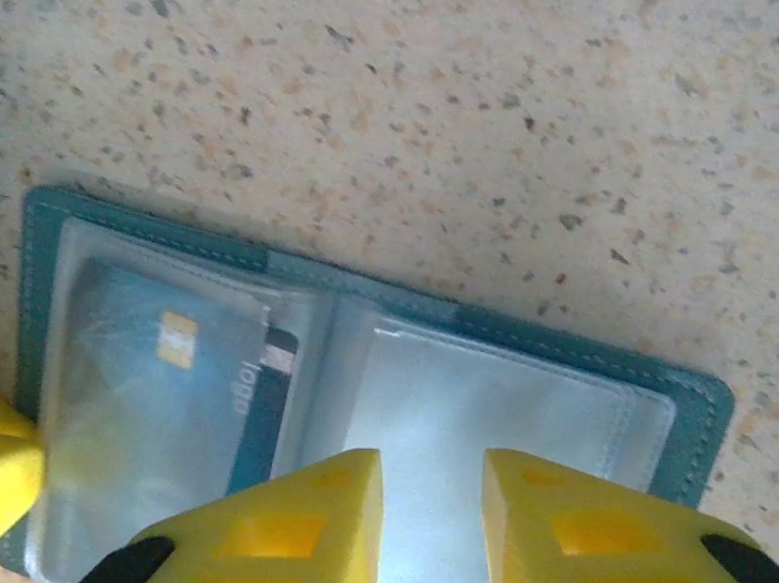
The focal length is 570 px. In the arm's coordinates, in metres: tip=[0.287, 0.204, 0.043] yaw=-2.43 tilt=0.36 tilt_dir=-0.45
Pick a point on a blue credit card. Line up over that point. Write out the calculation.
Blue credit card: at (173, 376)
Going straight down, the gripper lands at: (447, 421)
Offset right in the image ≈ -0.058 m
Offset up in the image ≈ 0.008 m
Image right, in the arm's axes = (cos(yaw), sin(yaw)) = (cos(-2.43), sin(-2.43)) = (-0.757, -0.653)
Image up, in the arm's axes = (-sin(yaw), cos(yaw)) = (0.653, -0.757)
Move = offset right × image right + offset up × image up = -0.058 × (-0.757, -0.653) + 0.008 × (0.653, -0.757) = (0.049, 0.032) m
New position = tip + move = (0.287, 0.204) + (0.049, 0.032) = (0.336, 0.236) m
Length of the move = √(0.049² + 0.032²) = 0.059 m
Already lined up (within 0.02 m)? 0.059 ≥ 0.02, so no
